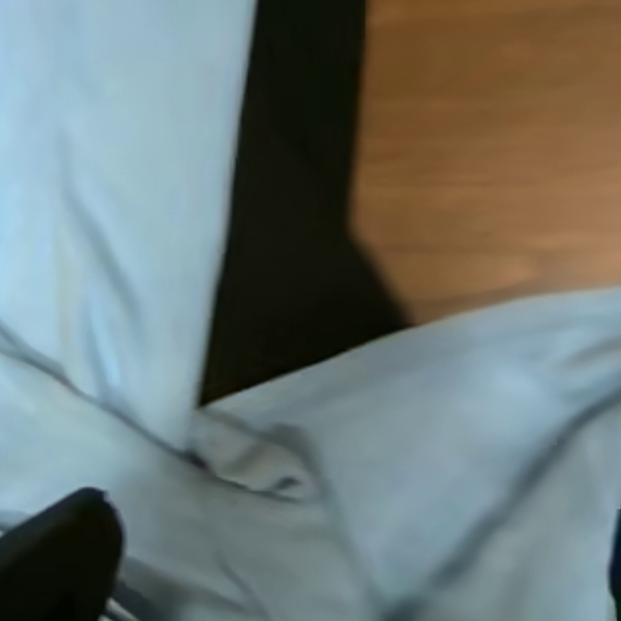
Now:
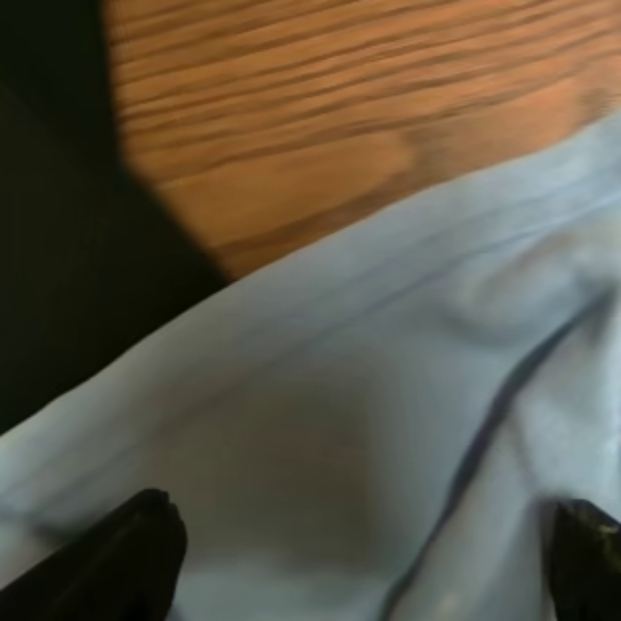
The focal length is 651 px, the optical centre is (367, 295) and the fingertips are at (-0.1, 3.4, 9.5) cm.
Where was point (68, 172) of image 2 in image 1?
[328, 235]
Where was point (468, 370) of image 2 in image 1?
[547, 410]
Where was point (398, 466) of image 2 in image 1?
[500, 454]
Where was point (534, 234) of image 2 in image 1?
[601, 337]
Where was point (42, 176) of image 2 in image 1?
[312, 234]
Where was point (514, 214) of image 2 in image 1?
[591, 322]
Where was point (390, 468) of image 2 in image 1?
[495, 454]
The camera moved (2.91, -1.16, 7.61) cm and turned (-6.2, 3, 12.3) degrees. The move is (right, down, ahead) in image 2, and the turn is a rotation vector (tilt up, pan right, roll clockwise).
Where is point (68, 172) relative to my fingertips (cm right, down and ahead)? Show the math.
Same point in image 1: (328, 235)
Lens distortion: small
Corrected for the turn = (328, 235) rotated by (6.2, -3, -12.3) degrees = (273, 177)
Disparity in x = 273 - 68 = 205 px
Pixels from centre = 273 - 367 = -94 px
Depth = (focal length * move right - pixels from centre * move ahead) / disparity = (651 * 2.91 - (-94) * 7.61) / 205 = (1894.41 - (-715.34)) / 205 = 2609.75 / 205 = 12.7 cm
Right of the camera = (x - centre x) * depth / focal length = (68 - 367) * 12.7 / 651 = -5.8 cm
Down from the camera = (y - centre y) * depth / focal length = (172 - 295) * 12.7 / 651 = -2.4 cm
From the fingertips = (right, down, depth) - fingertips = (-5.8, -2.4, 12.7) - (-0.1, 3.4, 9.5) = (-5.7, -5.8, 3.2) cm
Is that point where the fingertips would close? no
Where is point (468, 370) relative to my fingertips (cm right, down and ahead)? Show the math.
Same point in image 1: (547, 410)
Lens distortion: small
Corrected for the turn = (547, 410) rotated by (6.2, -3, -12.3) degrees = (522, 302)
Disparity in y = 302 - 370 = -68 px
Pixels from centre = 302 - 295 = 7 px
Depth = (focal length * move down - pixels from centre * move ahead) / disparity = (651 * (-1.16) - 7 * 7.61) / (-68) = (-755.16 - 53.27) / (-68) = -808.43 / (-68) = 11.9 cm
Right of the camera = (x - centre x) * depth / focal length = (468 - 367) * 11.9 / 651 = 1.8 cm
Down from the camera = (y - centre y) * depth / focal length = (370 - 295) * 11.9 / 651 = 1.4 cm
From the fingertips = (right, down, depth) - fingertips = (1.8, 1.4, 11.9) - (-0.1, 3.4, 9.5) = (1.9, -2.0, 2.4) cm
Is that point where the fingertips would close? no
